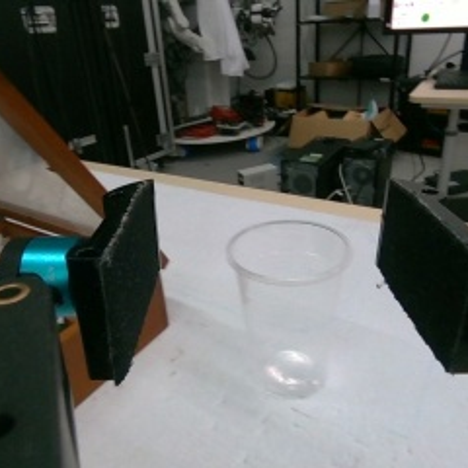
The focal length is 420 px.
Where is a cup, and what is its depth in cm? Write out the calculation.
Pixel: (289, 256)
Edges: (263, 384), (294, 221)
Apparent size = sqrt((294 - 263)**2 + (384 - 221)**2) = 166 px
Actual size ~ 10.3 cm
Distance = focal length * actual size / apparent size = 420 * 10.3 / 166 = 26.1 cm
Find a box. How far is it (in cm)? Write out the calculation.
Pixel: (328, 121)
Edges: (292, 128), (401, 121)
Apparent size = sqrt((401 - 292)**2 + (128 - 121)**2) = 109 px
Actual size ~ 70.7 cm
Distance = focal length * actual size / apparent size = 420 * 70.7 / 109 = 272.4 cm
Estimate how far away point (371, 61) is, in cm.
300.3
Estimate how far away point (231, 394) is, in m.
0.269
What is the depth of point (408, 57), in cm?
307.4
